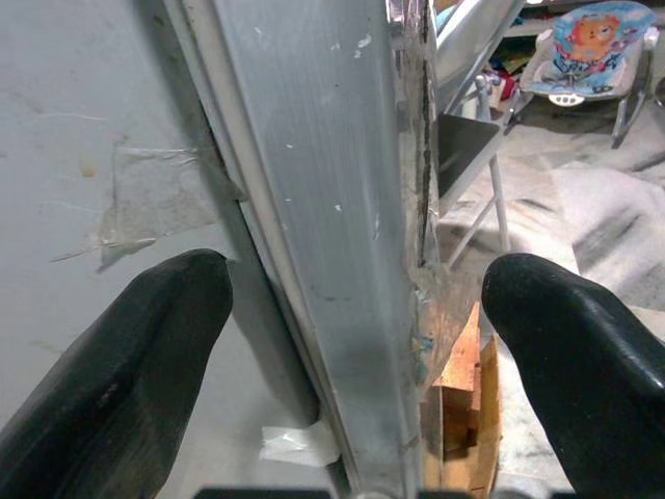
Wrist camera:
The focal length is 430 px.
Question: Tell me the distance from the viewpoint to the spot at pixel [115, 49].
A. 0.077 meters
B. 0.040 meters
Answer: A

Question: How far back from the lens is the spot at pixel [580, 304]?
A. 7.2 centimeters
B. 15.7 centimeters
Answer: A

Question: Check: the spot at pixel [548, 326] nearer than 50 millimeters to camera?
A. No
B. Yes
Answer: A

